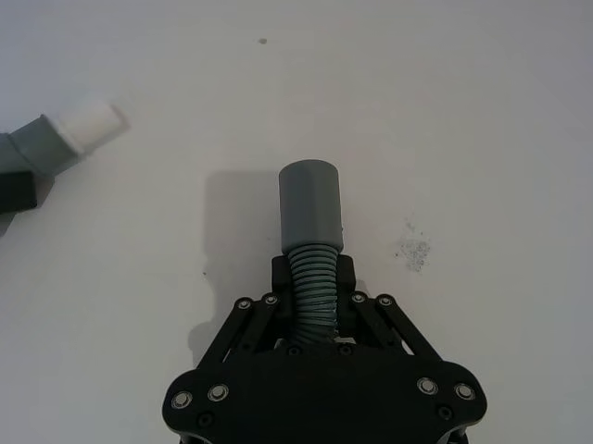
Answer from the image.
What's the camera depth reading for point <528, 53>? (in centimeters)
20.2cm
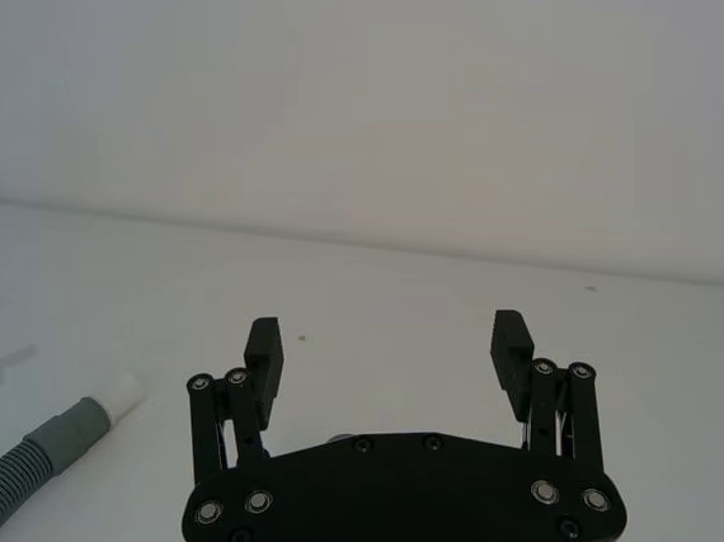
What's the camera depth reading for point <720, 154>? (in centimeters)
39.1cm
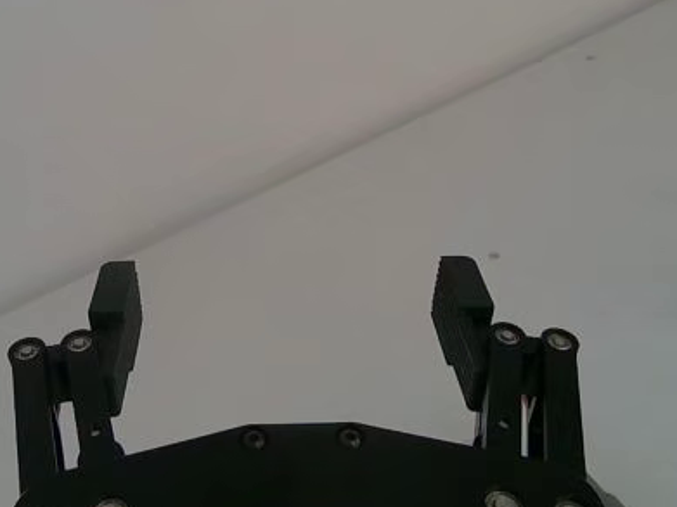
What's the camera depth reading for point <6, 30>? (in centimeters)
30.1cm
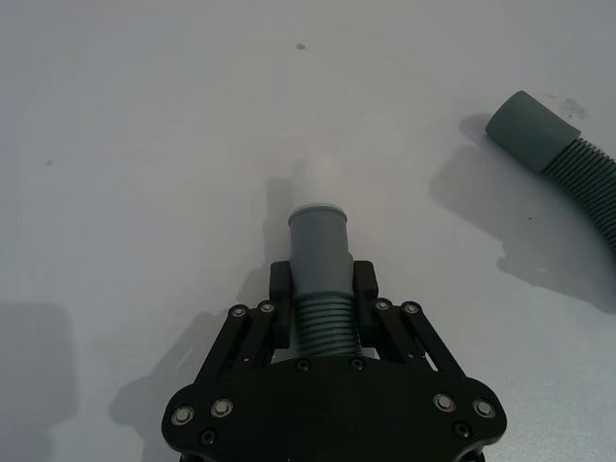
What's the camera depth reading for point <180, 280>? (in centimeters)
13.6cm
